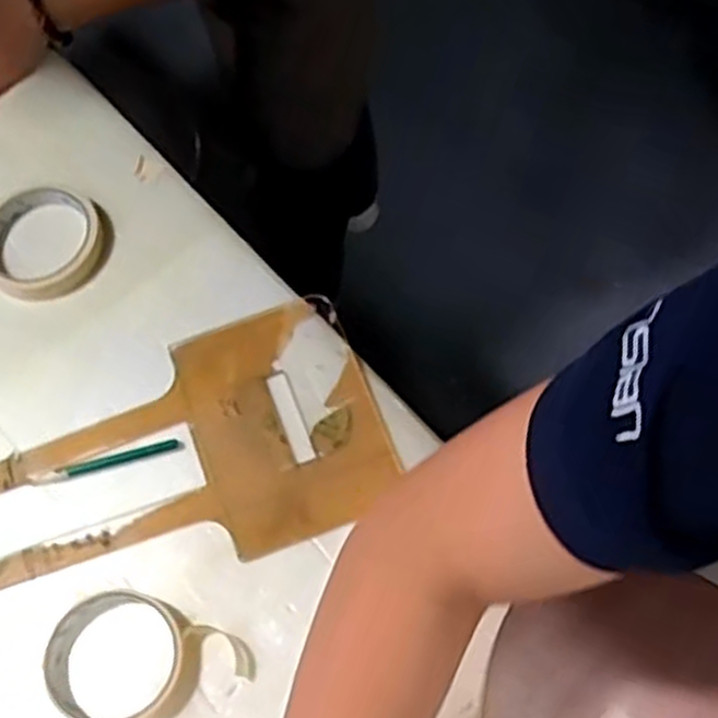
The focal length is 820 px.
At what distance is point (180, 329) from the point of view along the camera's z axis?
0.60 metres

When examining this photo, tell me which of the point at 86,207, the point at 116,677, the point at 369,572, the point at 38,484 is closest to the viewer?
the point at 369,572

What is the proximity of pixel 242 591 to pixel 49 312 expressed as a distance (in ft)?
0.85

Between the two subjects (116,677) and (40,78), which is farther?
(40,78)

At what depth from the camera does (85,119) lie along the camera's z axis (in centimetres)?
70.1

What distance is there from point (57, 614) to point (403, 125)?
114.4 cm

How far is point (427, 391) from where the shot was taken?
134.4 cm

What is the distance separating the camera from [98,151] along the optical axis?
2.248ft

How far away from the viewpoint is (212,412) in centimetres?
56.4

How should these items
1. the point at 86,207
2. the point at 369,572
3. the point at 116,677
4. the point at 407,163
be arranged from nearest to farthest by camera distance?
the point at 369,572, the point at 116,677, the point at 86,207, the point at 407,163

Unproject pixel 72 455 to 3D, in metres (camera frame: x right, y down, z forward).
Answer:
(-0.194, 0.068, 0.556)

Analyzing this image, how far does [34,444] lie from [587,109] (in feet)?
3.94

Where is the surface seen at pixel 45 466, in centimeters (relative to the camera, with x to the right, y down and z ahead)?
(-21.2, 7.6, 55.4)

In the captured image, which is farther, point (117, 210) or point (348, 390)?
point (117, 210)

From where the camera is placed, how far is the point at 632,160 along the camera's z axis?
4.761 feet

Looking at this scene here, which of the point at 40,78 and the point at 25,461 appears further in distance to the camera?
the point at 40,78

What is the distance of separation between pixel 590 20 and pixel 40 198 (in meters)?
1.14

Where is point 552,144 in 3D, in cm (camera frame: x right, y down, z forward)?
(33.0, -34.6, 148.1)

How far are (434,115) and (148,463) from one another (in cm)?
108.1

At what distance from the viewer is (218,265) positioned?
2.062 ft

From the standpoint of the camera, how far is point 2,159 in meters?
0.68

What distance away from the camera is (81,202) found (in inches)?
25.91

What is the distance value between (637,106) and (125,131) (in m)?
1.05
